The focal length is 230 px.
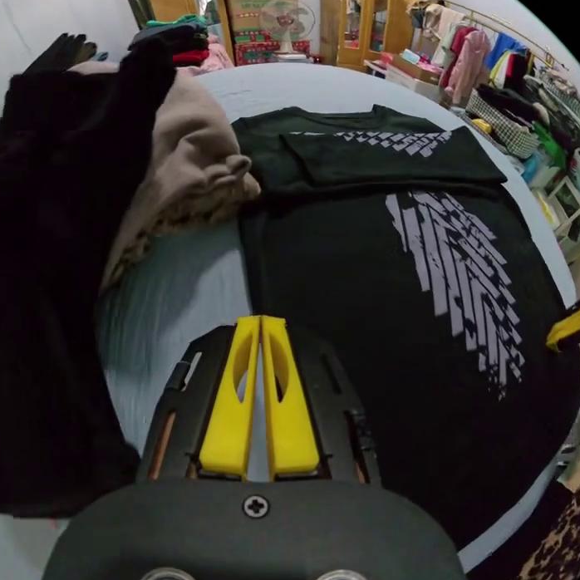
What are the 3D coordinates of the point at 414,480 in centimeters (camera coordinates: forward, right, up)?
(16.7, 13.4, -18.0)

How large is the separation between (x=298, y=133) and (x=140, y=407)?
0.45m

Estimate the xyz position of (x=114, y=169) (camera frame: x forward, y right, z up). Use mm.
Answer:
(146, -138, 107)

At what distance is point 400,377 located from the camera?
0.693 feet

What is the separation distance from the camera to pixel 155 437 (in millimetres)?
54

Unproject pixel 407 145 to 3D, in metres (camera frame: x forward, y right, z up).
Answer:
(0.371, 0.224, 0.273)

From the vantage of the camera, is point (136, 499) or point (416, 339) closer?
point (136, 499)

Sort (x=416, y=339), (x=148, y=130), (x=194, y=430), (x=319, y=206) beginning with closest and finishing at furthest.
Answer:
1. (x=194, y=430)
2. (x=148, y=130)
3. (x=416, y=339)
4. (x=319, y=206)

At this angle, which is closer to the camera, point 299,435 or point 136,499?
point 136,499

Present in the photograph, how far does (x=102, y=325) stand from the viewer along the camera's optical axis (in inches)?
8.58

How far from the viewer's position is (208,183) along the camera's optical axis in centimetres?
21.1

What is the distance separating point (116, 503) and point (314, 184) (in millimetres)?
332

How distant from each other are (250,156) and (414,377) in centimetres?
34.4

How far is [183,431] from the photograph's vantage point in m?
0.06

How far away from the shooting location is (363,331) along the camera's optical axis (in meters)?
0.23

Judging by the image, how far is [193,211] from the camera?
218 millimetres

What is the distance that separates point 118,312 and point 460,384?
0.40 m

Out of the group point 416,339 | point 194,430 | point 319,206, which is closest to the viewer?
point 194,430

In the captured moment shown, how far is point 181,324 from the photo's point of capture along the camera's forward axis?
226 mm

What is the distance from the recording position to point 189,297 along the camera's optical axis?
23.9 centimetres

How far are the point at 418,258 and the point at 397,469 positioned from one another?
0.772 feet

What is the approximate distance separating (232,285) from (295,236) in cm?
9.2
